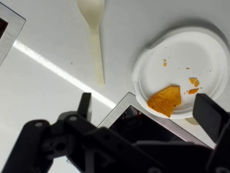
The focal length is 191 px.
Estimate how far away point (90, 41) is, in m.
0.270
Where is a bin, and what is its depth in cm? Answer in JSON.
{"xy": [118, 110], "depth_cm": 32.2}
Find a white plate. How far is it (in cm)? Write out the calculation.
Pixel: (187, 50)
Opposite edges: (140, 104), (224, 42)
Apparent size = √((224 - 140)² + (104 - 42)²) = 104 px
True size ≈ 15.2 cm
Distance from the camera = focal length × true size / apparent size = 191 × 15.2 / 104 = 27.9 cm
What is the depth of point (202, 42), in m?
0.277
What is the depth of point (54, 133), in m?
0.110
